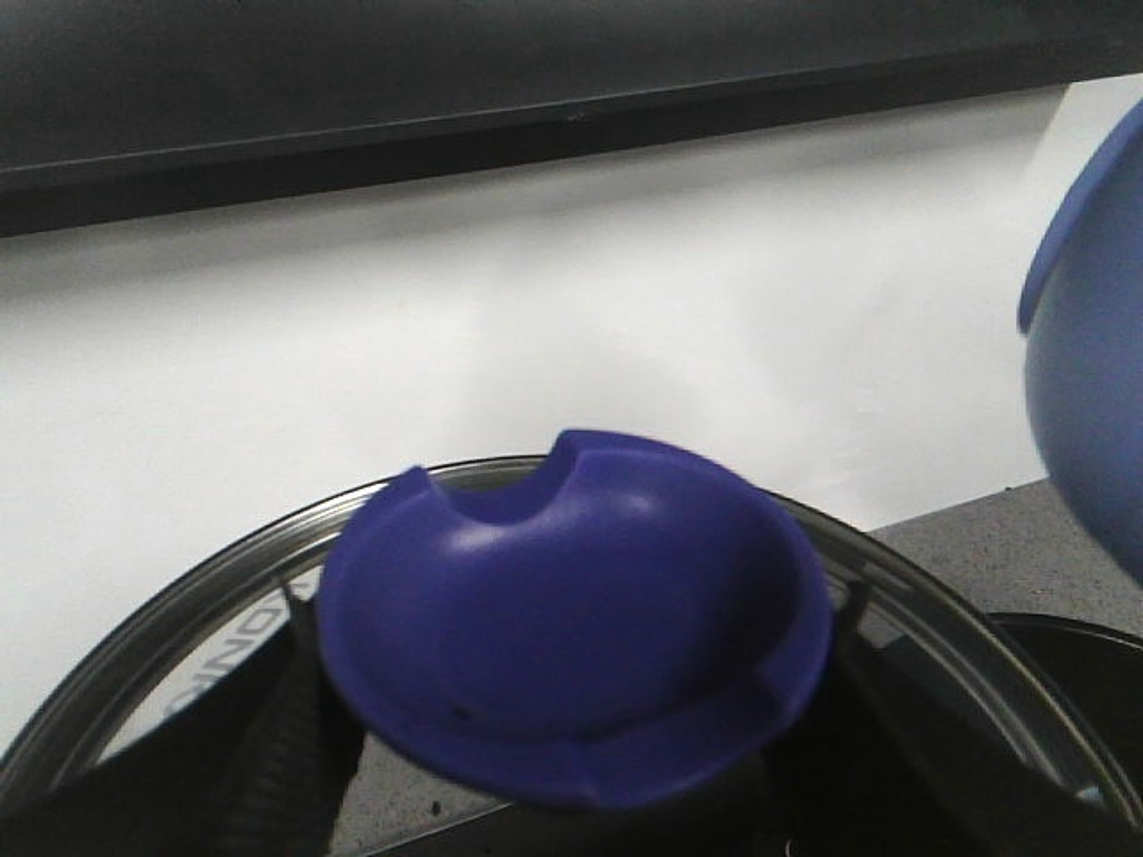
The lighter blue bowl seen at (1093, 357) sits twenty-two centimetres from the camera.
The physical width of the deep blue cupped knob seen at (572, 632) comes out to five centimetres.
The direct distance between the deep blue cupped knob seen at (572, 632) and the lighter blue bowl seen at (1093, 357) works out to eighteen centimetres.
